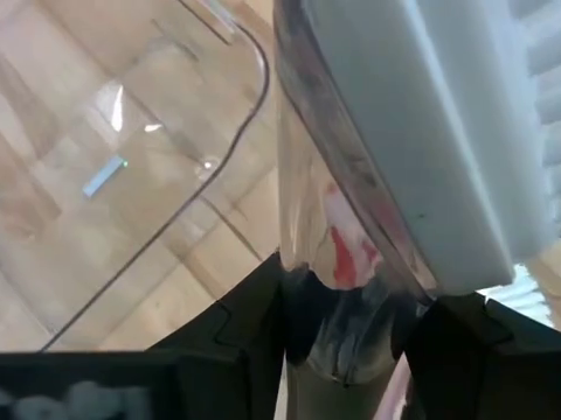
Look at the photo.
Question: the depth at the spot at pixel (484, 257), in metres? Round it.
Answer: 0.06 m.

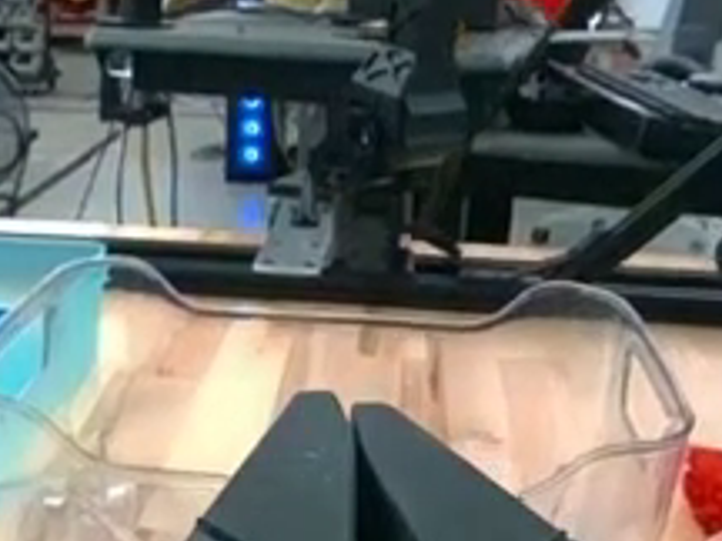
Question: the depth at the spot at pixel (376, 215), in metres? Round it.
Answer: 0.81 m.

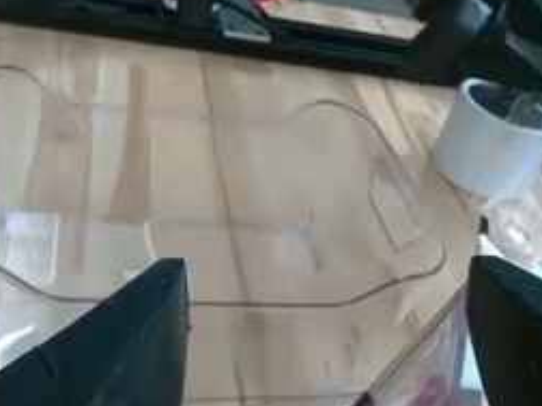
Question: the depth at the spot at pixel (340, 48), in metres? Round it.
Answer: 0.78 m.

